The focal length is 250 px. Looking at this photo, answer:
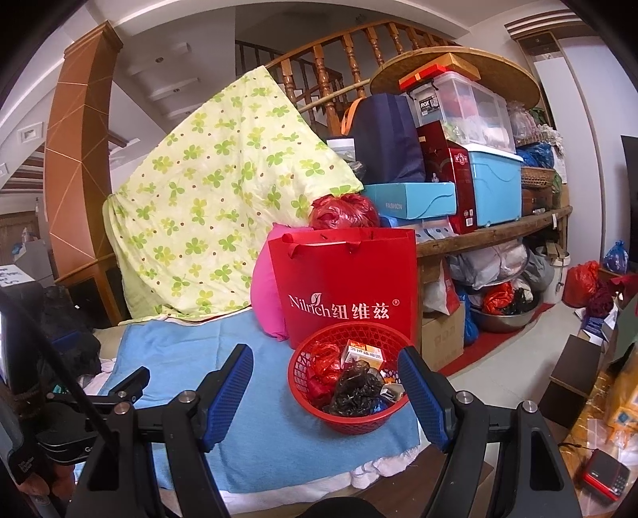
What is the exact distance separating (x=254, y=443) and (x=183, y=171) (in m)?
1.405

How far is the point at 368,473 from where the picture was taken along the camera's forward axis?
408 millimetres

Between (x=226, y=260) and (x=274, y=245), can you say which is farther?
(x=226, y=260)

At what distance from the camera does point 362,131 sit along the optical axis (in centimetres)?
81.1

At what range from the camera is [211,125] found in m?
1.157

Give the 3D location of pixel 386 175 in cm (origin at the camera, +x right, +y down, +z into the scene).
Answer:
(22.7, -37.4, 79.7)

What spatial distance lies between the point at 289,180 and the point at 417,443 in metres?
0.996

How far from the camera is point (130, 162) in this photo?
334.3 cm

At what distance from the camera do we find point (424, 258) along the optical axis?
78.3 centimetres

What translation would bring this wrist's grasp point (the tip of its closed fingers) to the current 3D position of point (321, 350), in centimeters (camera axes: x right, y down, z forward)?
(-0.3, 10.9, 36.3)

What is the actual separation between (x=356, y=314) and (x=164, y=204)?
128.8cm

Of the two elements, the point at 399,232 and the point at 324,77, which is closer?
the point at 399,232

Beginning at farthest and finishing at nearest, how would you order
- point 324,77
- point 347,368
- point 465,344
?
point 324,77 → point 465,344 → point 347,368

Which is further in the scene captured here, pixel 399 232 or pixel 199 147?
pixel 199 147

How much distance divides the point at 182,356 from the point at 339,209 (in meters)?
0.760

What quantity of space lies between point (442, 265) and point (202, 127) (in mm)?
1524

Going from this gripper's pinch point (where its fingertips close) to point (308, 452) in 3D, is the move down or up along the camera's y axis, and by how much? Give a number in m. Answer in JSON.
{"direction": "down", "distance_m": 0.313}

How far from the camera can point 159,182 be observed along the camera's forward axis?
1.137 metres

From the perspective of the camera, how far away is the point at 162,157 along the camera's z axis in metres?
1.114

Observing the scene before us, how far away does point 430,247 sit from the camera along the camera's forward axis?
744 millimetres

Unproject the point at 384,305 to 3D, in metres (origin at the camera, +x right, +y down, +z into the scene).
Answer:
(0.134, 0.054, 0.514)

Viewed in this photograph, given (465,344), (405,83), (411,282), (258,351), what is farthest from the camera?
(465,344)

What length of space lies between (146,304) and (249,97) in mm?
1404

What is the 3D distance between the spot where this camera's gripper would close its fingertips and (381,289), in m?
0.392

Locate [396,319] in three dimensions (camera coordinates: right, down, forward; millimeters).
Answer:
(162, 87, 520)

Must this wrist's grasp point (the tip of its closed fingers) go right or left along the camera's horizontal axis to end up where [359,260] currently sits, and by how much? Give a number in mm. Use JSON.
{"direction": "right", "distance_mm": 74}

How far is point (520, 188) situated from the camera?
89.3 centimetres
